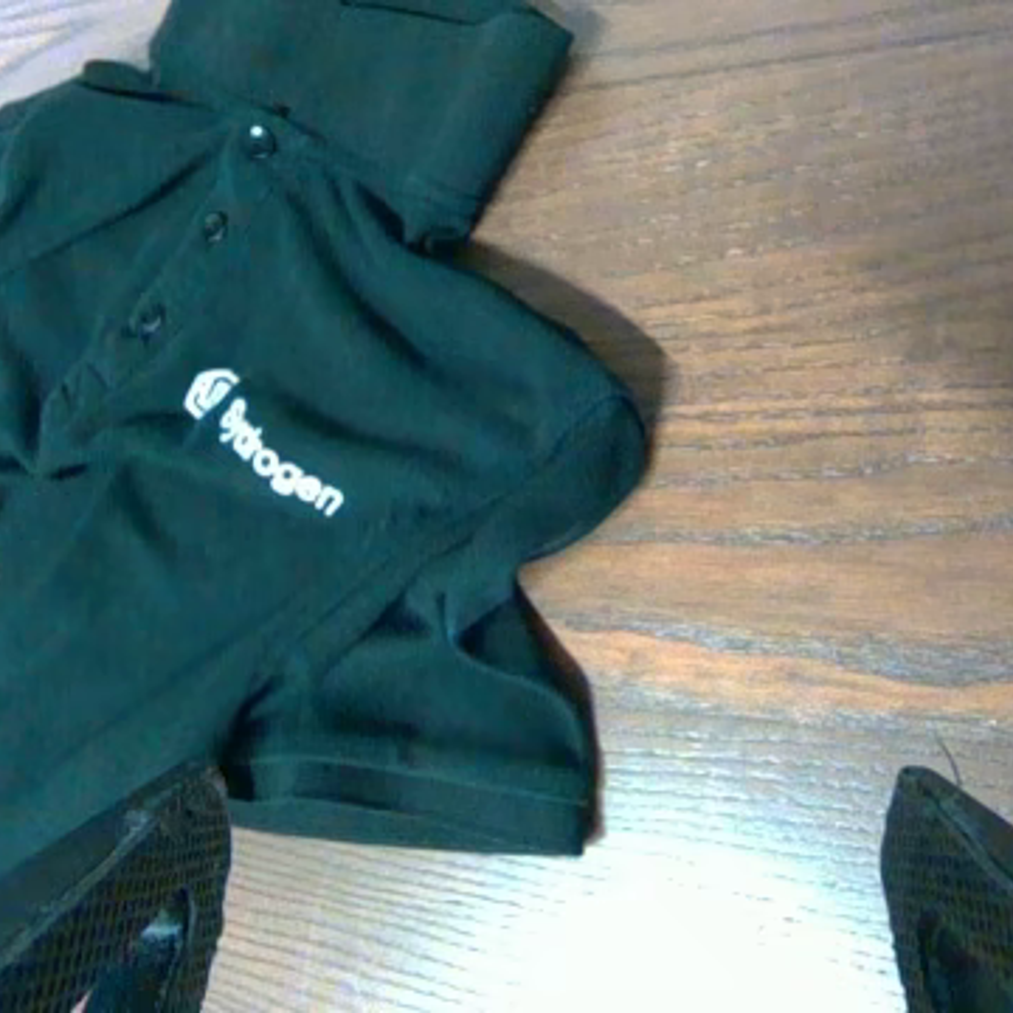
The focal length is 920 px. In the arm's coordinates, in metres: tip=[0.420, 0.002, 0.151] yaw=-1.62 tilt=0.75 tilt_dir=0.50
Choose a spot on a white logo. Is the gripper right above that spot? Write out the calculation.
White logo: at (294, 482)
Spot straight below the gripper: (827, 746)
Gap right in the picture ≈ -0.173 m
Gap up in the picture ≈ 0.083 m
Picture right, in the arm's axes = (cos(yaw), sin(yaw)) = (cos(-1.62), sin(-1.62)) = (-0.049, -0.999)
Picture up, in the arm's axes = (-sin(yaw), cos(yaw)) = (0.999, -0.049)
Move = gap right × picture right + gap up × picture up = -0.173 × (-0.049, -0.999) + 0.083 × (0.999, -0.049) = (0.091, 0.169) m
New position = tip + move = (0.420, 0.002) + (0.091, 0.169) = (0.511, 0.171) m
Distance to move = √(0.091² + 0.169²) = 0.192 m
Lined up (within 0.02 m)? 0.192 ≥ 0.02, so no
